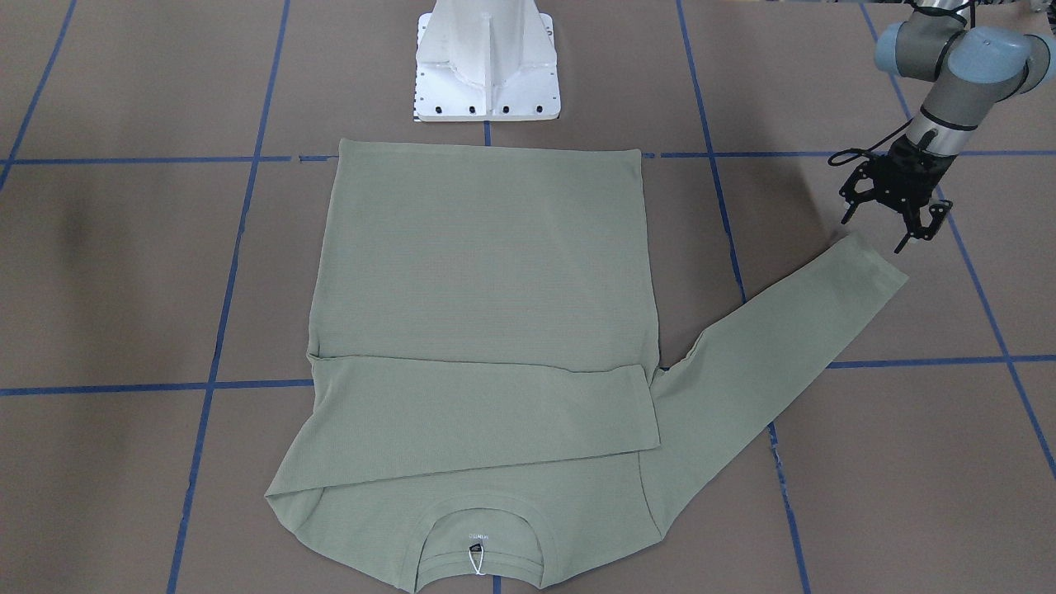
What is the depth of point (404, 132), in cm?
101.3
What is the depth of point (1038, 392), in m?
0.859
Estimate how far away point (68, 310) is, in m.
0.845
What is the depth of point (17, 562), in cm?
70.4
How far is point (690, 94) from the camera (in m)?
1.078
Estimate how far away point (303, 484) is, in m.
0.748
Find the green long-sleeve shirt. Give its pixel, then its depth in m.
(495, 409), 0.808 m
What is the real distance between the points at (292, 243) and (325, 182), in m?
0.124
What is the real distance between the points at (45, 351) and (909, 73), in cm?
134.2
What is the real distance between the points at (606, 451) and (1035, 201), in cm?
91.3
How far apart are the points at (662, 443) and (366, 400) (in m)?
0.422
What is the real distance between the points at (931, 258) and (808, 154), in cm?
26.8
